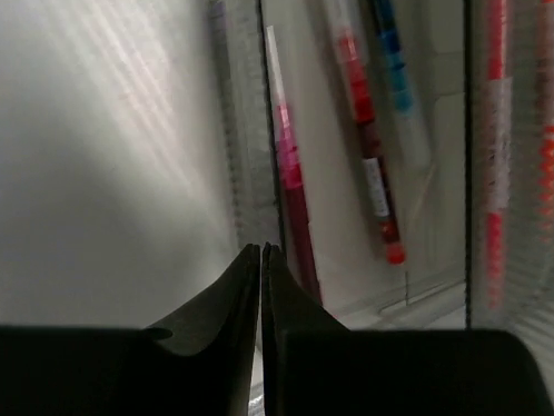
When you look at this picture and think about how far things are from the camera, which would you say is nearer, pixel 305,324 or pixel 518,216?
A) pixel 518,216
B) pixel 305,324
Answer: B
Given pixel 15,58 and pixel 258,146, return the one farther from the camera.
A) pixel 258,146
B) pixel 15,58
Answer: A
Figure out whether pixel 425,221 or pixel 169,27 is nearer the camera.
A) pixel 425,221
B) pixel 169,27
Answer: B
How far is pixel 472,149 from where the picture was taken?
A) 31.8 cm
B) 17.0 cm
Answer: B
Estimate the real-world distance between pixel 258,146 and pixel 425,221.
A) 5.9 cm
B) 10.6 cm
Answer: B
